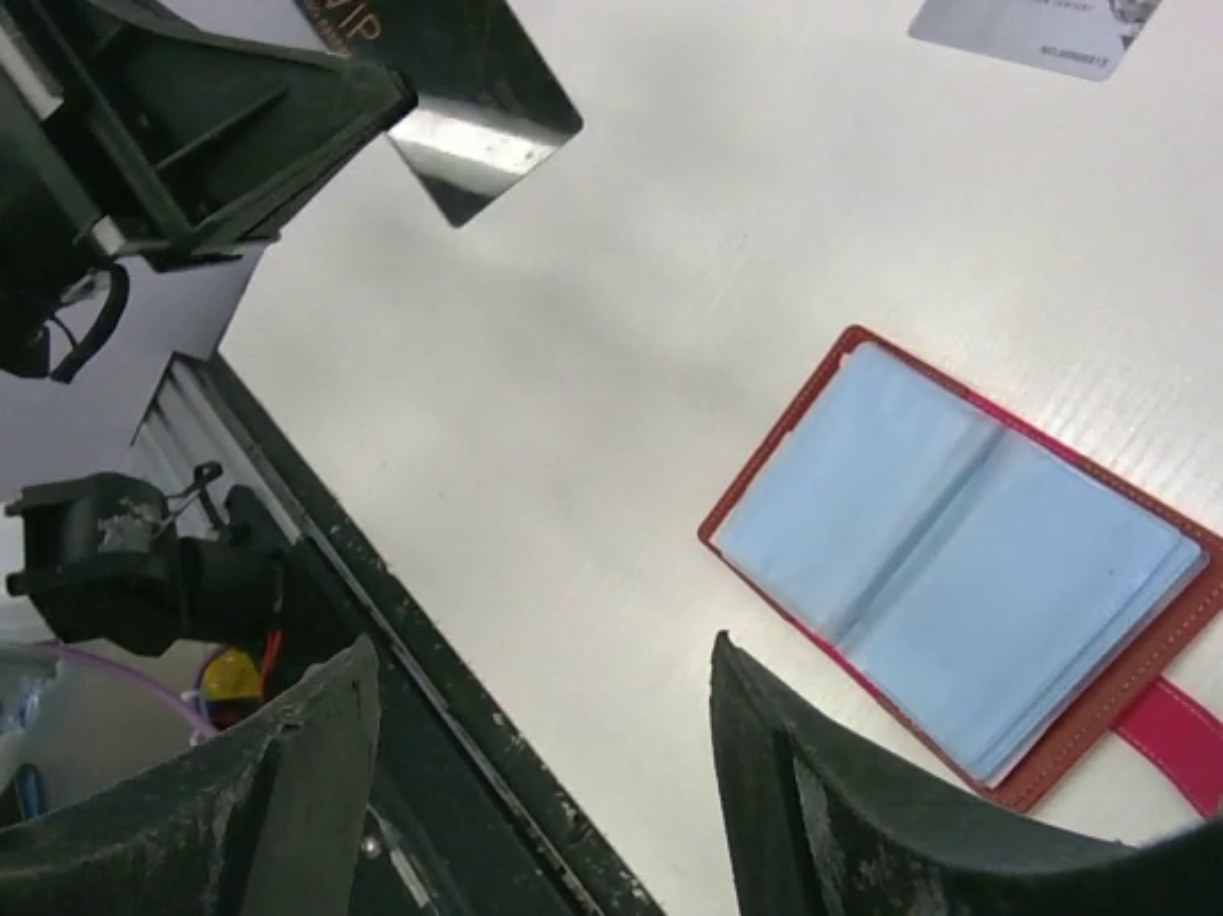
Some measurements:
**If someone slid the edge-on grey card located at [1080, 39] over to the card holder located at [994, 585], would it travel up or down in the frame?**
down

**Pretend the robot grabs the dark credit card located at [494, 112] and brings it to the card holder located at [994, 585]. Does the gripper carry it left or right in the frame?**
right

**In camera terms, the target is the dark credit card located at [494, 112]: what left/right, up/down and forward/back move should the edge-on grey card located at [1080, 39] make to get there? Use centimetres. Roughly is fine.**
left by 20 centimetres, then down by 4 centimetres, then back by 3 centimetres

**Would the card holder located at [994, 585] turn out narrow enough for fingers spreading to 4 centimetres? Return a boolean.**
false

